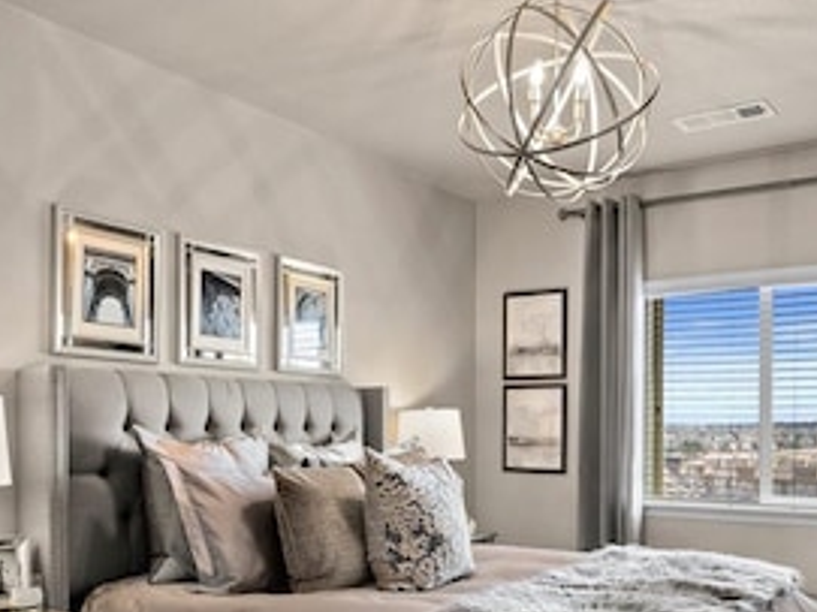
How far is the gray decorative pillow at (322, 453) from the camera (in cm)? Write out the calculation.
Opposite edges: (268, 454), (363, 454)
Physical size: about 35.9 cm
Apparent size = 363 - 268 = 95 px
Focal length: about 910 px
Distance = focal length * physical size / apparent size = 910 * 35.9 / 95 = 343.9 cm
